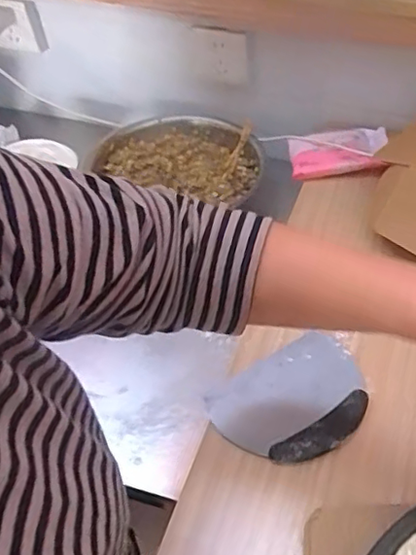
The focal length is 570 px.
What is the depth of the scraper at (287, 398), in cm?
56.0
